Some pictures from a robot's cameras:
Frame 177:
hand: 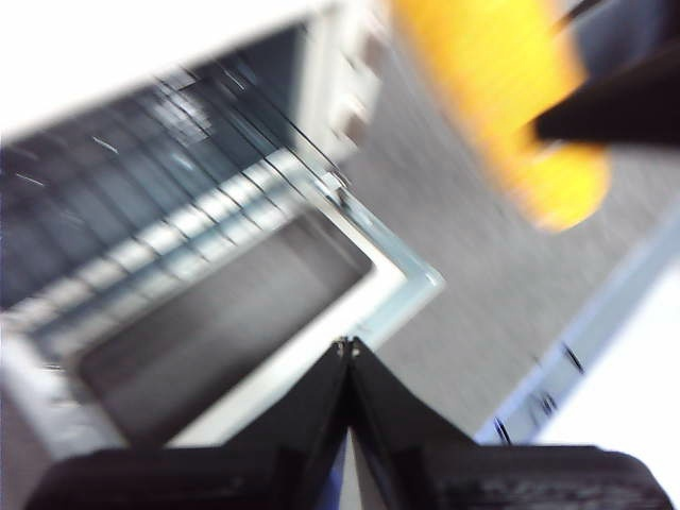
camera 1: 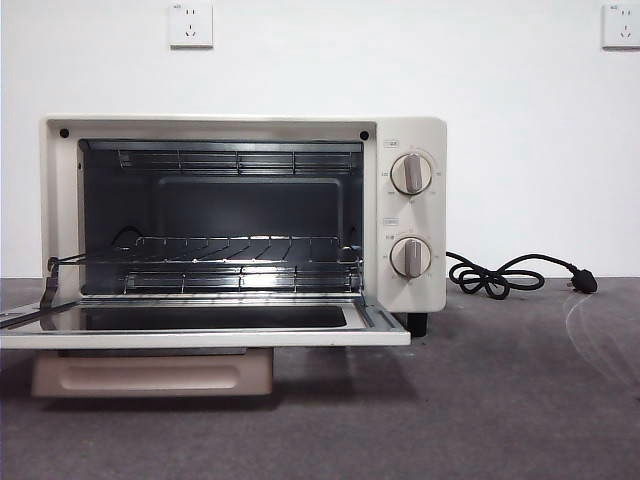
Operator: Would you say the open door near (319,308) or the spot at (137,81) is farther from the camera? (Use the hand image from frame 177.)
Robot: That would be the open door near (319,308).
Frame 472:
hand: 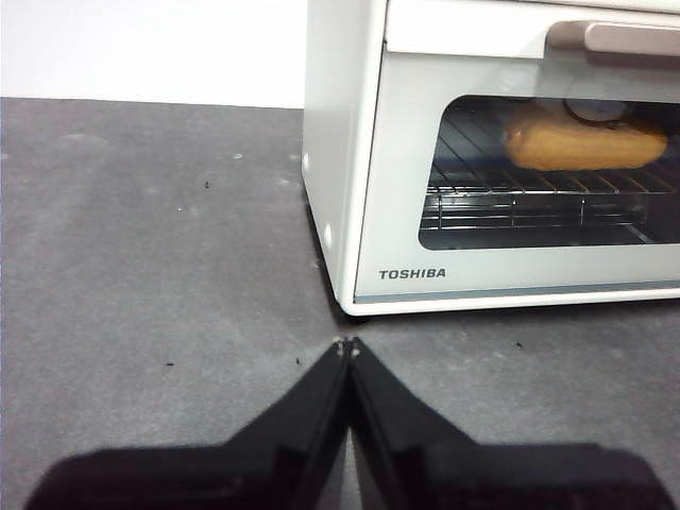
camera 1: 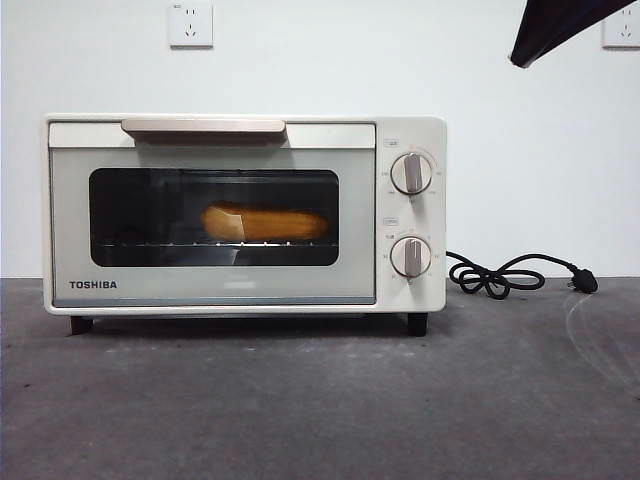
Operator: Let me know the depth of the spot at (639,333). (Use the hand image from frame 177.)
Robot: Close to 469 mm.
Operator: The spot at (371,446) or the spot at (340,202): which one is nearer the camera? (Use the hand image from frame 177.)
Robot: The nearer one is the spot at (371,446).
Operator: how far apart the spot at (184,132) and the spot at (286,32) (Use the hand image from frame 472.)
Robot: roughly 205 mm
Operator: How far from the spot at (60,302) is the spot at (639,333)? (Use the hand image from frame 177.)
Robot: Around 502 mm.
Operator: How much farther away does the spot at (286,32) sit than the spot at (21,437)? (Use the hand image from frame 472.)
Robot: Depth difference is 430 mm.
